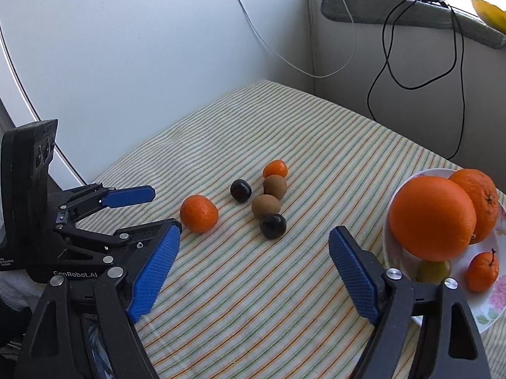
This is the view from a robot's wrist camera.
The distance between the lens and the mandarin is 0.21 m.
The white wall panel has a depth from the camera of 0.27 m.
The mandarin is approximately 0.04 m in width.
